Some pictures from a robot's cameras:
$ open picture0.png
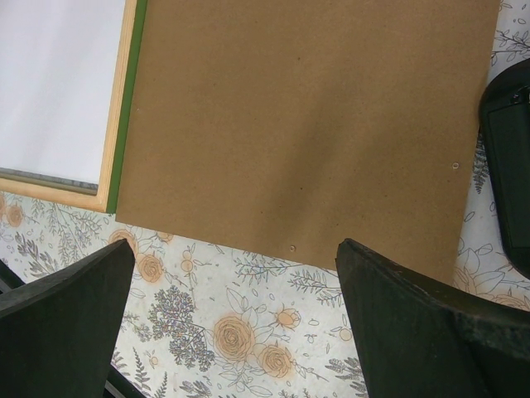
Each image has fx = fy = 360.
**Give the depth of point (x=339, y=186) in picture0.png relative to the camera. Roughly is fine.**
0.29 metres

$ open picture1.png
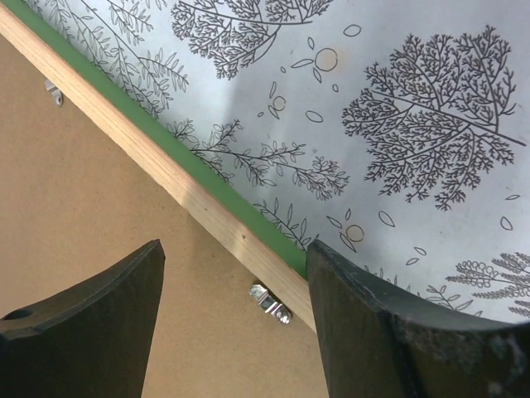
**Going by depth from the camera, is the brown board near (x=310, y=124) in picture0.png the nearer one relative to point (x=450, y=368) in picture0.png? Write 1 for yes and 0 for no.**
0

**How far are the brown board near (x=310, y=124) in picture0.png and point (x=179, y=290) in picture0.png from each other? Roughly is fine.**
0.19 metres

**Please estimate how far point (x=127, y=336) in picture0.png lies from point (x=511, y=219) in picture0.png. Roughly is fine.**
0.34 metres

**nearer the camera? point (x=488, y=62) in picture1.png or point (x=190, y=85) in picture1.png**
point (x=488, y=62) in picture1.png

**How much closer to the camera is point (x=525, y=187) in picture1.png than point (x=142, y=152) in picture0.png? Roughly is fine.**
0.22 metres

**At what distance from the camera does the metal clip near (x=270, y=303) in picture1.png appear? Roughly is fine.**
0.17 metres

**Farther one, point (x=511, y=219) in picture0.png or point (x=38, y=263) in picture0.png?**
point (x=38, y=263) in picture0.png

